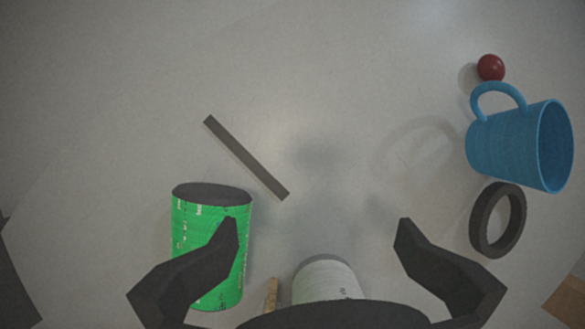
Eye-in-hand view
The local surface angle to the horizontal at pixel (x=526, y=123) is 86°.
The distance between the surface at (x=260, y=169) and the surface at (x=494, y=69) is 11.6 in.
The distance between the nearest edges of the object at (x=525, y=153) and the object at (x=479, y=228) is 0.5 in.
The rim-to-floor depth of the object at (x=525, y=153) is 4.3 in.
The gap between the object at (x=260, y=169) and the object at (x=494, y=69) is 10.7 in.
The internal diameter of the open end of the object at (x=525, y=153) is 3.3 in.
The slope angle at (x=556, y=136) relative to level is 86°.
